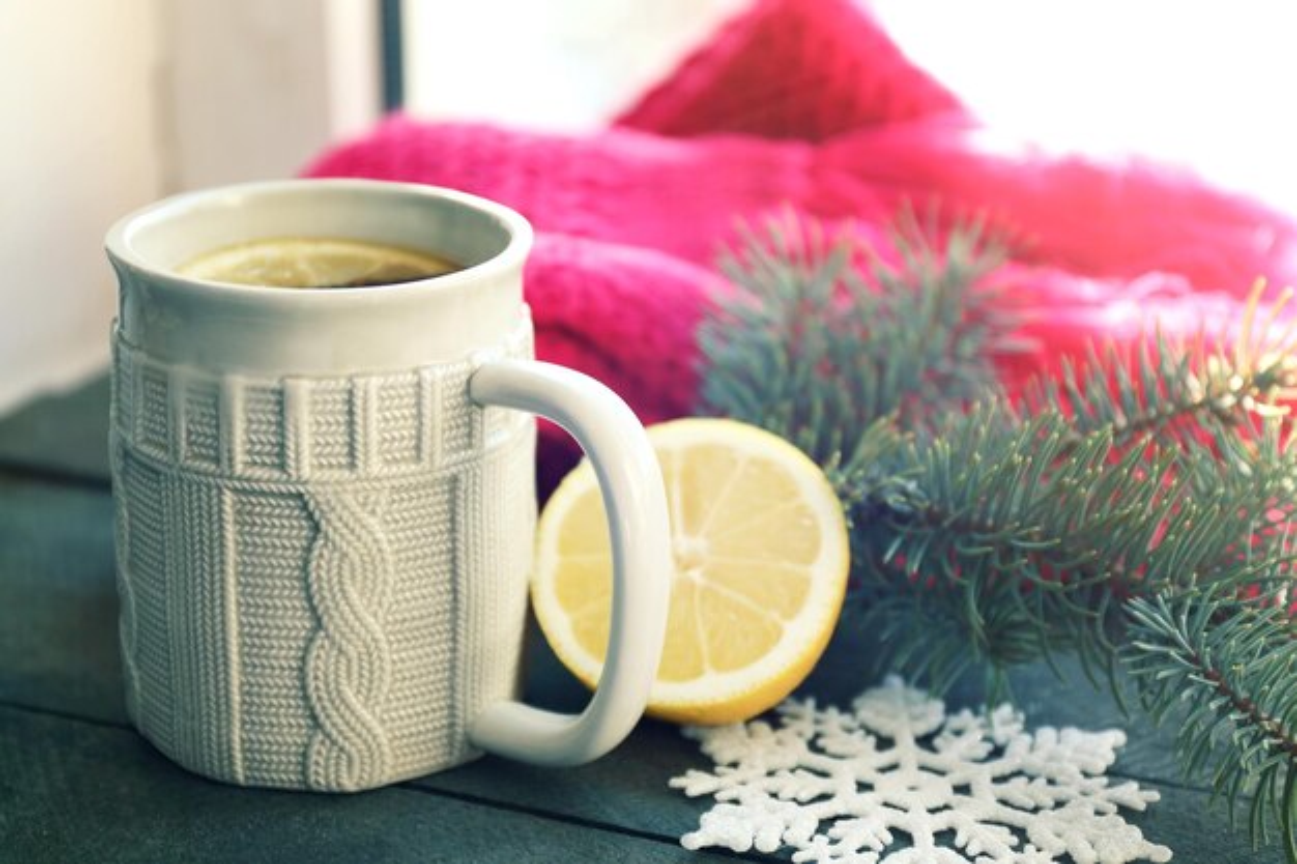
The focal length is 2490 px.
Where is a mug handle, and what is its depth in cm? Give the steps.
Position in the image: (630, 564)
Edge pixels: (589, 378), (593, 759)
Span in pixels = √((593 - 589)² + (759 - 378)²) = 381 px
True span ≈ 7.5 cm
Distance = focal length × true span / span in pixels = 2490 × 7.5 / 381 = 49.0 cm
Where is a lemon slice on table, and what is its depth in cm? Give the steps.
Position in the image: (715, 577)
Edge pixels: (537, 618), (844, 535)
Span in pixels = √((844 - 537)² + (618 - 535)²) = 318 px
True span ≈ 6.9 cm
Distance = focal length × true span / span in pixels = 2490 × 6.9 / 318 = 54.0 cm
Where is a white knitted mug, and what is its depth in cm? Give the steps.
Position in the image: (353, 496)
Edge pixels: (249, 185), (436, 769)
Span in pixels = √((436 - 249)² + (769 - 185)²) = 613 px
True span ≈ 12.3 cm
Distance = focal length × true span / span in pixels = 2490 × 12.3 / 613 = 50.0 cm
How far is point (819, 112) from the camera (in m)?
0.750
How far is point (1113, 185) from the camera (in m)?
0.698
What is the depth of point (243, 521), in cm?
49.3
